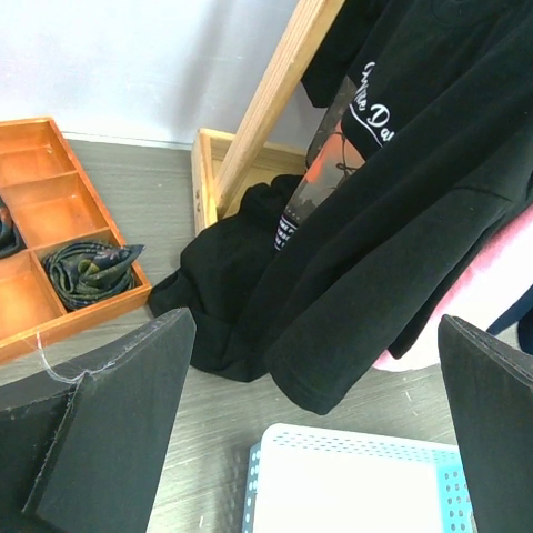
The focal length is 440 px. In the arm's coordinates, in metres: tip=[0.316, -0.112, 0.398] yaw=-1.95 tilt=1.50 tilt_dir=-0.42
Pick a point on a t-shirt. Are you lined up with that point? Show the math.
T-shirt: pixel (455, 121)
Spot straight below the gripper: (149, 479)
Offset right in the image ≈ 0.087 m
Offset up in the image ≈ 0.148 m
Image right, in the arm's axes = (cos(yaw), sin(yaw)) = (cos(-1.95), sin(-1.95)) = (-0.370, -0.929)
Image up, in the arm's axes = (-sin(yaw), cos(yaw)) = (0.929, -0.370)
Move = offset right · image right + offset up · image up = 0.087 · (-0.370, -0.929) + 0.148 · (0.929, -0.370) = (0.105, -0.136) m
Goal = tip + move = (0.316, -0.112) + (0.105, -0.136) = (0.421, -0.248) m
Length of the move = √(0.105² + (-0.136)²) = 0.172 m
Lined up (within 0.02 m)? 0.172 ≥ 0.02, so no
